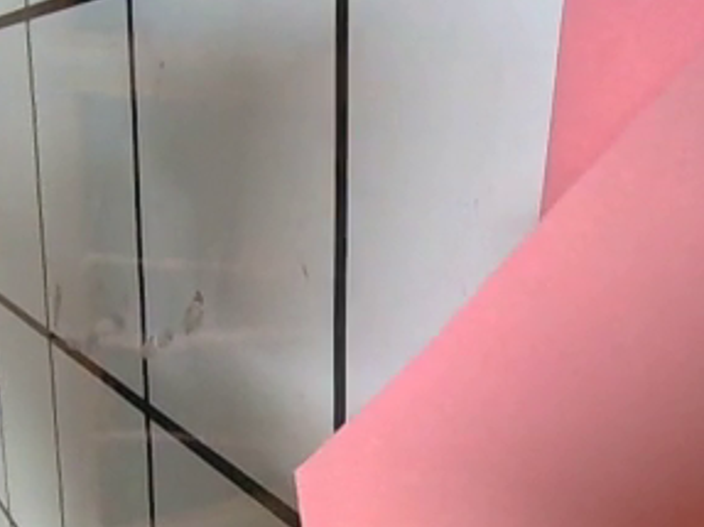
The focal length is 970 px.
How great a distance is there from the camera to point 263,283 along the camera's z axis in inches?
7.11

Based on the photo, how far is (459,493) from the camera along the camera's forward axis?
9.2 centimetres

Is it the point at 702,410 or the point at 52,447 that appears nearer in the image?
the point at 702,410

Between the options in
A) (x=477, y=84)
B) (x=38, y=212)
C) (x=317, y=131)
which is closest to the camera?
(x=477, y=84)

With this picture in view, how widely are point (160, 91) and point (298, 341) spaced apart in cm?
7.8

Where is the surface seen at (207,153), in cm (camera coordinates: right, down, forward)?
(-2.8, -2.1, 20.0)

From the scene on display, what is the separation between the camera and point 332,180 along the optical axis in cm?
15.6

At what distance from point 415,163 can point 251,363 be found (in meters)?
0.07

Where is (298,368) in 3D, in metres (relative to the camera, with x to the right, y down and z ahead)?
(-0.009, 0.019, 0.171)

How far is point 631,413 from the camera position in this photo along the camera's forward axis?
0.242 feet

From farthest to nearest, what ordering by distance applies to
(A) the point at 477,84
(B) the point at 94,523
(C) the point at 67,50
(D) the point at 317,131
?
(B) the point at 94,523
(C) the point at 67,50
(D) the point at 317,131
(A) the point at 477,84

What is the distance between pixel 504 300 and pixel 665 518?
0.02m

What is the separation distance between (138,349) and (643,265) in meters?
0.19

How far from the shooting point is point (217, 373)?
0.667ft

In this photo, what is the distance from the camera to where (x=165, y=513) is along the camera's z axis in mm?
242

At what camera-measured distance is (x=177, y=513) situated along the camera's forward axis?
233 mm

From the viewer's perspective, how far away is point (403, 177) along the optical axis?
13.7cm

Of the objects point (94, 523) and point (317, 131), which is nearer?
point (317, 131)

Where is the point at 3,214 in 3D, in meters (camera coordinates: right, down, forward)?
(-0.128, -0.017, 0.382)

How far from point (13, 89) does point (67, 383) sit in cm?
10.3

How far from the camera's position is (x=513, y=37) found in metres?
0.12

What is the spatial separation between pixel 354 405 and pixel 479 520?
65 millimetres

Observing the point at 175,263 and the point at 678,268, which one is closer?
the point at 678,268
